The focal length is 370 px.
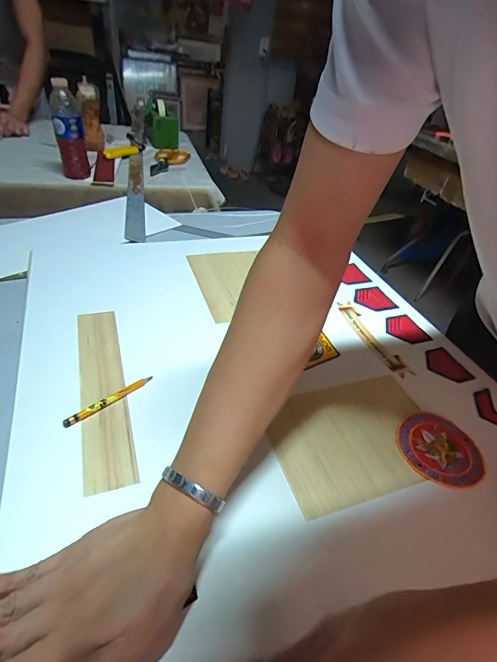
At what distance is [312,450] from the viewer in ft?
1.285

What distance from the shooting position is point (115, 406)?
41.2cm

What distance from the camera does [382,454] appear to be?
40.4 cm

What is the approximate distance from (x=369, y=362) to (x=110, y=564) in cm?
38.4

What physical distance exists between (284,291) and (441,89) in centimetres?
16.1

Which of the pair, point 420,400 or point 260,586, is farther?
point 420,400

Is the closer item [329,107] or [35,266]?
[329,107]

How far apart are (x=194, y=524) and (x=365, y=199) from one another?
0.271 m

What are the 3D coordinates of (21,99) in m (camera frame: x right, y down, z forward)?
(-0.748, -0.763, 1.231)

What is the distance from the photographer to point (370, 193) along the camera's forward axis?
0.277 m

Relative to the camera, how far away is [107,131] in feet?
3.785

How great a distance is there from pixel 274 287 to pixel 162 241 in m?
0.486

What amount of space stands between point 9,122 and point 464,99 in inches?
53.92

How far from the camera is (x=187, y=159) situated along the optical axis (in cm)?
111.5

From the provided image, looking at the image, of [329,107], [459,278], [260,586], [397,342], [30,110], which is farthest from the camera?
[459,278]

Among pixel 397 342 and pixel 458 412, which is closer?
pixel 458 412

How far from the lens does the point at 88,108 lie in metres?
1.009

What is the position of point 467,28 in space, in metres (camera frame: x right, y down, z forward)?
(0.113, -0.156, 0.193)

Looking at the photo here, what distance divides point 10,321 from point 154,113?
0.933m

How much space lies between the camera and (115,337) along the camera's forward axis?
497 millimetres

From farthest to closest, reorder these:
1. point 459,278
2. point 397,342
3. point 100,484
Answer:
point 459,278, point 397,342, point 100,484

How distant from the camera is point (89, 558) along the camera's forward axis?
0.266 metres

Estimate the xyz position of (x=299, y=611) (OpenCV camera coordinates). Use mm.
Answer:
(40, 217, 289)
